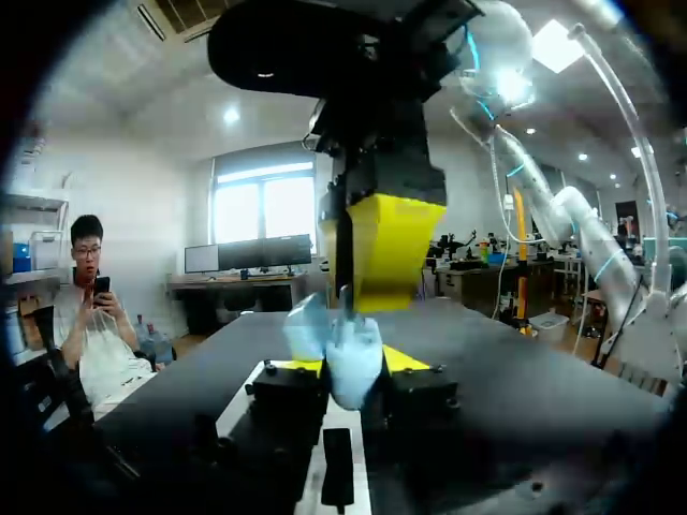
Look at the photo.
Next: depth of the surface at (288, 208) minus depth of the surface at (260, 321). Answer in m. A rough figure will do.

2.2 meters

Next: depth of the surface at (228, 227) minus depth of the surface at (538, 297). Answer in m. A rough figure will do.

1.3 meters

Next: depth of the surface at (449, 148) minus depth of the surface at (522, 366). Answer in m. A rough figure will do.

2.4 meters

does the surface at (443, 117) exceed 5 meters in distance from the camera
Return a boolean.

False

